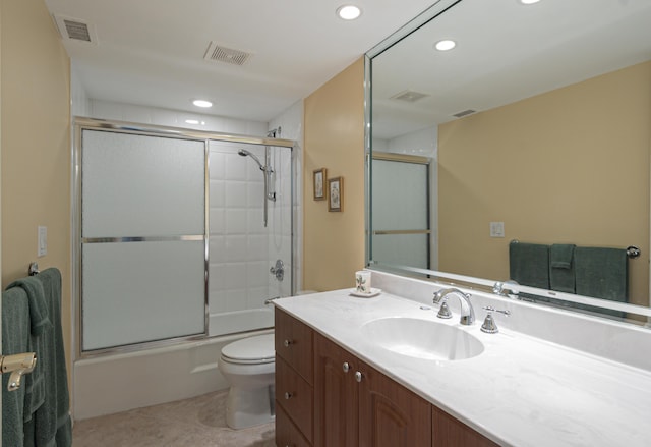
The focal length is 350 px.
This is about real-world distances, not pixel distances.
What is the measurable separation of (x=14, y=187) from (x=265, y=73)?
5.19 ft

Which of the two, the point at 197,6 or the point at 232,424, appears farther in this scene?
the point at 232,424

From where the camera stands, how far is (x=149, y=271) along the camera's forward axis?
8.20 feet

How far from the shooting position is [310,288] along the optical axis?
2717mm

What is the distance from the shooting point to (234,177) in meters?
3.41

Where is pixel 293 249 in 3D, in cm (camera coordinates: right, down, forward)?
(-27, 23, 297)

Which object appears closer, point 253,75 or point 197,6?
point 197,6

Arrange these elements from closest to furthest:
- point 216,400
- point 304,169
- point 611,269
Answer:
1. point 611,269
2. point 216,400
3. point 304,169

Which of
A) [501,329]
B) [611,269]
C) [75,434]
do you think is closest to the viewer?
[611,269]

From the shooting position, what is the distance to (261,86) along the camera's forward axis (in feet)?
8.47

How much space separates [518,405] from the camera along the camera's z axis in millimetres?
794

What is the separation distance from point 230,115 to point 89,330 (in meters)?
2.15

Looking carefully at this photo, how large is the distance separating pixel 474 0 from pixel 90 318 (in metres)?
2.81

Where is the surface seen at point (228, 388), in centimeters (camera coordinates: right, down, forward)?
(-71, 121, 256)

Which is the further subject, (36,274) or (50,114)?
(50,114)

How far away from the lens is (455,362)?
1020 mm

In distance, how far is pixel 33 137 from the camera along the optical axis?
1.46 metres

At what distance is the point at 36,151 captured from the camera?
1502mm

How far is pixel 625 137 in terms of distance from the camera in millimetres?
1027

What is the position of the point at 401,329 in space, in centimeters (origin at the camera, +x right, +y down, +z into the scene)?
(32, 45, 148)

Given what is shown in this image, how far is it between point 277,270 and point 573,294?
2.50 m

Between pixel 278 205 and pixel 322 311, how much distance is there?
1.88 meters

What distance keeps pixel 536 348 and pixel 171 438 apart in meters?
1.98
